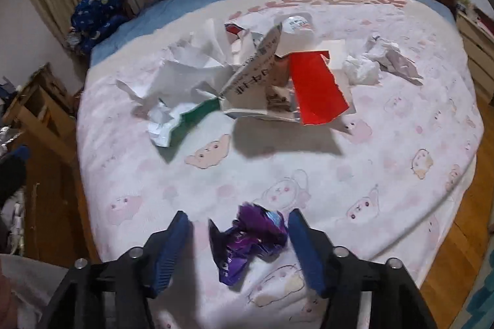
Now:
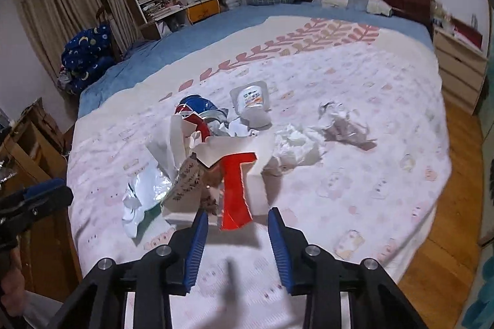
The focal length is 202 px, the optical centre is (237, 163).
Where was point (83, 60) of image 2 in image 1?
[93, 20]
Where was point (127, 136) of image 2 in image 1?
[151, 68]
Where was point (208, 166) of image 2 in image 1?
[280, 56]
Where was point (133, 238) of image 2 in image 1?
[166, 151]
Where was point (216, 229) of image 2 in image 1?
[285, 134]
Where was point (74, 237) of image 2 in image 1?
[84, 170]
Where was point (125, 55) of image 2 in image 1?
[138, 14]
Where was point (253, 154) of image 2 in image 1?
[327, 53]
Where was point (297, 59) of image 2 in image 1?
[331, 9]
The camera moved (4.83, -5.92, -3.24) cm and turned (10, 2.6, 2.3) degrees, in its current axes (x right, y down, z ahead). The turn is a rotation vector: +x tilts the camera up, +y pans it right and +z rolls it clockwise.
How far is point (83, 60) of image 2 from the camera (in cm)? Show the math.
Same point in image 1: (93, 20)
Lens distortion: too large to triangulate
Estimated depth ≈ 106.9 cm
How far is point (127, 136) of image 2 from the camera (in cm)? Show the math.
Same point in image 1: (151, 68)
Lens distortion: too large to triangulate
Estimated depth ≈ 38.3 cm
